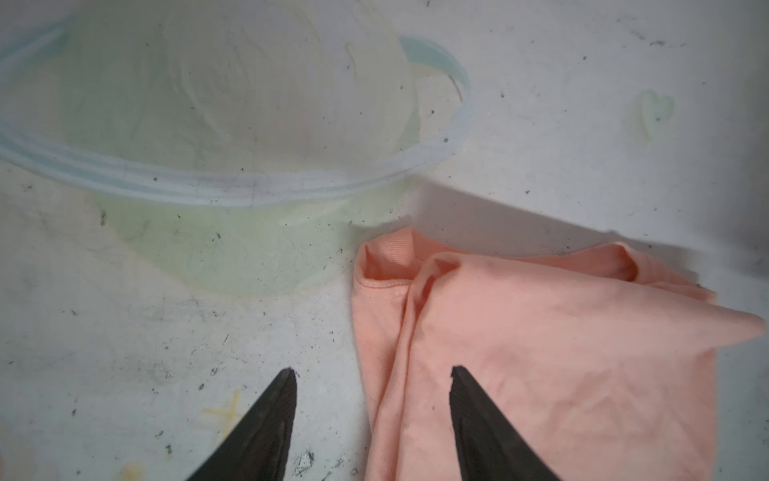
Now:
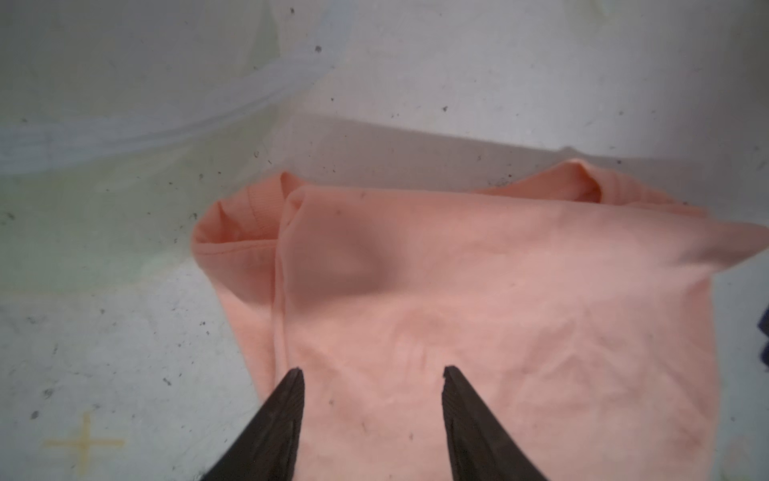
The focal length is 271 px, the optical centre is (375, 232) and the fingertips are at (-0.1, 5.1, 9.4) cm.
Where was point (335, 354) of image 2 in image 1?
[439, 372]
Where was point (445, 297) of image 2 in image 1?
[524, 340]
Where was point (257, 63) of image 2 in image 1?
[403, 146]
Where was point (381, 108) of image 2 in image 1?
[482, 187]
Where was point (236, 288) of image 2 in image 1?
[375, 313]
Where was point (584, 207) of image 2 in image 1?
[633, 287]
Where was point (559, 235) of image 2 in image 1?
[615, 307]
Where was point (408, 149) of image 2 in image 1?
[497, 219]
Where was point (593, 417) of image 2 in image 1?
[619, 449]
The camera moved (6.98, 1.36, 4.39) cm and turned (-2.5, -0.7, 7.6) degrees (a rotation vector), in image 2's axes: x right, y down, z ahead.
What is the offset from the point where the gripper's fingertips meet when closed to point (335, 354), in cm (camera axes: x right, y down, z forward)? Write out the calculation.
Same point in image 1: (439, 372)
Lens distortion: small
Corrected for the turn = (439, 372) rotated by (2.5, 0.7, -7.6) degrees = (458, 348)
Parallax in x = 458 − 335 = 123 px
Pixels from centre = 458 − 375 = 83 px
Depth = (focal length × move right − pixels from centre × move ahead) / parallax = (271 × 6.98 − 83 × 4.39) / 123 = (1891.58 − 364.37) / 123 = 1527.21 / 123 = 12.4 cm
Right of the camera ≈ -1.9 cm
Down from the camera ≈ 5.2 cm
From the fingertips = (right, down, depth) − fingertips = (-1.9, 5.2, 12.4) − (-0.1, 5.1, 9.4) = (-1.8, 0.1, 3.0) cm
Between the fingers? no
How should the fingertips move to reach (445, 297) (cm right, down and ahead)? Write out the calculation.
Same point in image 1: (524, 340)
Lens distortion: small
Corrected for the turn = (524, 340) rotated by (2.5, 0.7, -7.6) degrees = (538, 307)
Parallax in x = 538 − 445 = 93 px
Pixels from centre = 538 − 375 = 163 px
Depth = (focal length × move right − pixels from centre × move ahead) / parallax = (271 × 6.98 − 163 × 4.39) / 93 = (1891.58 − 715.57) / 93 = 1176.01 / 93 = 12.6 cm
Right of the camera ≈ 3.2 cm
Down from the camera ≈ 2.8 cm
From the fingertips = (right, down, depth) − fingertips = (3.2, 2.8, 12.6) − (-0.1, 5.1, 9.4) = (3.3, -2.3, 3.2) cm
Between the fingers? no
